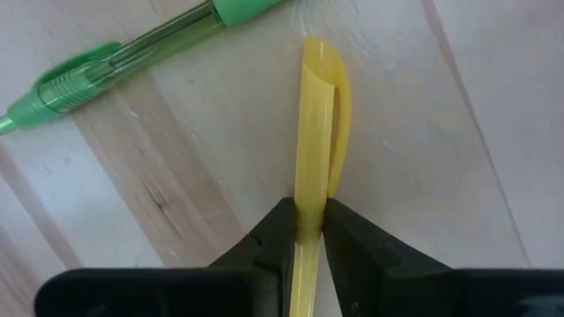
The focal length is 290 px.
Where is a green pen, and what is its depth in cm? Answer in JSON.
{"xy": [123, 55], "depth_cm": 8.9}
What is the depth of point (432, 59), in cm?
8.8
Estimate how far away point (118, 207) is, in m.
0.11
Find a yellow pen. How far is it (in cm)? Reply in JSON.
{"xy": [317, 123], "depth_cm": 9.2}
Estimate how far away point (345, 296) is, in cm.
8.2
